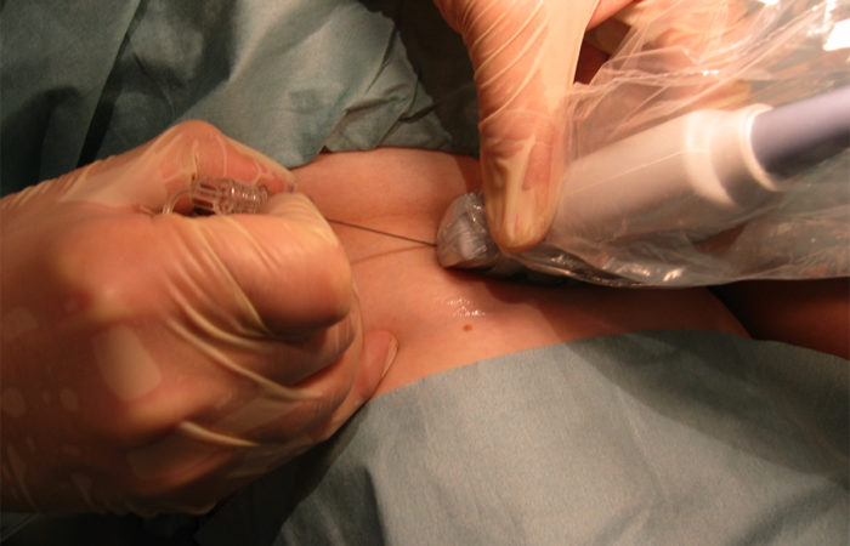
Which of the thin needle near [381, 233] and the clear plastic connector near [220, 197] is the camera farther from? The thin needle.
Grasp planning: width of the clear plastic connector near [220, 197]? 1.0 cm.
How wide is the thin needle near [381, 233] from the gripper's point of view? 0.1 cm.
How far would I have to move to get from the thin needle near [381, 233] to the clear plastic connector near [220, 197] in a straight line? 6.0 cm.
